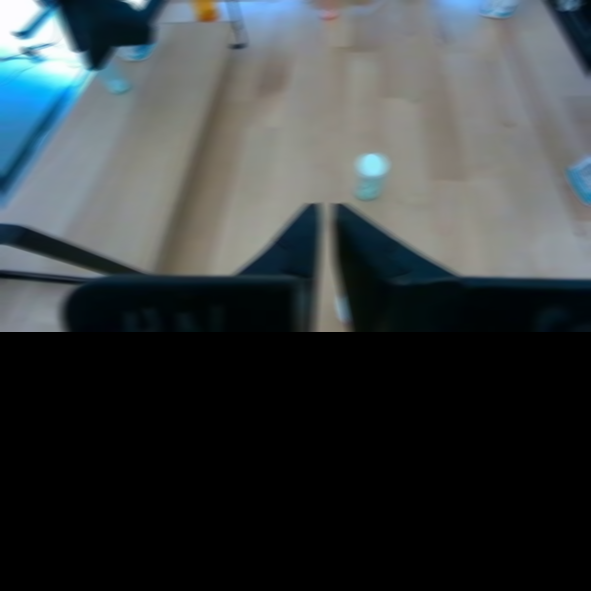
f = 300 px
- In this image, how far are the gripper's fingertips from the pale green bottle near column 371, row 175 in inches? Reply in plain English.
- Distance from the fingertips to the pale green bottle near column 371, row 175: 7.7 in.
